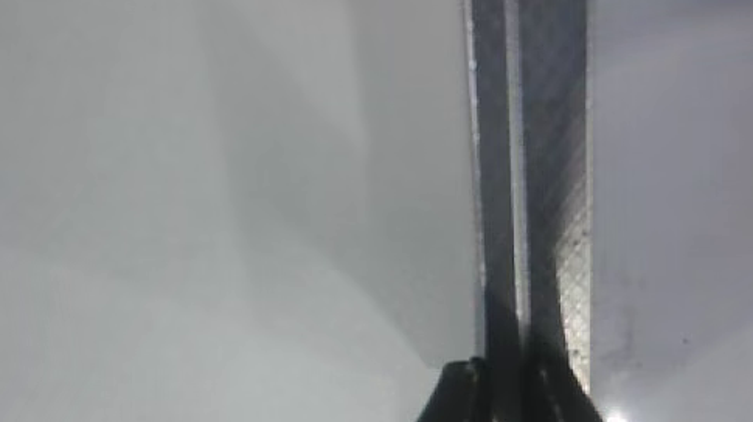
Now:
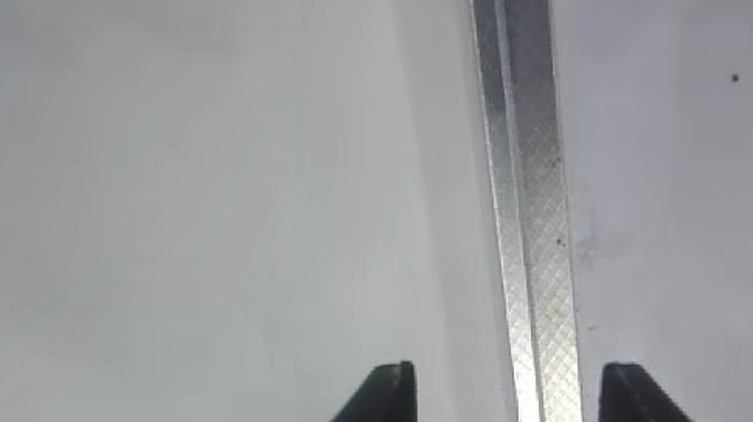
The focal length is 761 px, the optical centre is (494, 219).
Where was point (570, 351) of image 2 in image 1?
out of view
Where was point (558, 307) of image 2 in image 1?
out of view
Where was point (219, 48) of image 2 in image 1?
[19, 26]
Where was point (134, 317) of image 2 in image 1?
out of view
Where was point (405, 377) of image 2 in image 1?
on the gripper
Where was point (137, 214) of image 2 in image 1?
out of view
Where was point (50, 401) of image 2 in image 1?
out of view
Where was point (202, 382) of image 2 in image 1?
out of view
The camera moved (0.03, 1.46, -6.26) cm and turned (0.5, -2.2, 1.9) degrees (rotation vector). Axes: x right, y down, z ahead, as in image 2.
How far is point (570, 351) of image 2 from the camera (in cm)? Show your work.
Same point in image 1: out of view, so can't triangulate
Estimated depth ≈ 19.6 cm
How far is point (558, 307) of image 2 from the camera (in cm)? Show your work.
Same point in image 1: out of view, so can't triangulate
Estimated depth ≈ 19.2 cm
